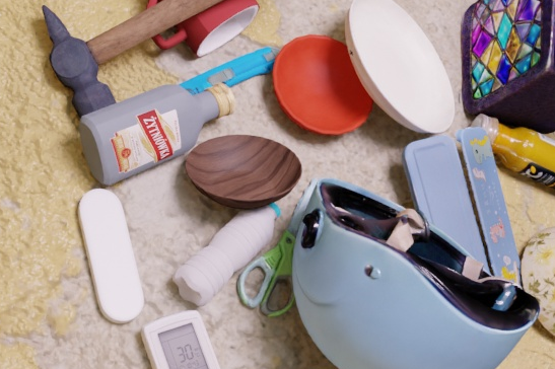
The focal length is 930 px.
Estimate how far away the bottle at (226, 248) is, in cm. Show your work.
Endpoints: (181, 296), (279, 207)
True span ≈ 13.4 cm
Apparent span = √((279 - 181)² + (296 - 207)²) = 132 px
Distance from the camera = focal length · true span / apparent span = 930 · 13.4 / 132 = 94.4 cm
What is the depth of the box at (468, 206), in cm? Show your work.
Endpoints: (479, 127), (518, 285)
True span ≈ 18.2 cm
Apparent span = √((518 - 479)² + (285 - 127)²) = 163 px
Distance from the camera = focal length · true span / apparent span = 930 · 18.2 / 163 = 103.8 cm
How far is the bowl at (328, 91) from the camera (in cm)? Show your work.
Endpoints: (294, 38), (342, 135)
True span ≈ 12.1 cm
Apparent span = √((342 - 294)² + (135 - 38)²) = 108 px
Distance from the camera = focal length · true span / apparent span = 930 · 12.1 / 108 = 104.2 cm
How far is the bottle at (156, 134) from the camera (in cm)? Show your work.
Endpoints: (84, 156), (233, 94)
True span ≈ 16.2 cm
Apparent span = √((233 - 84)² + (156 - 94)²) = 161 px
Distance from the camera = focal length · true span / apparent span = 930 · 16.2 / 161 = 93.6 cm
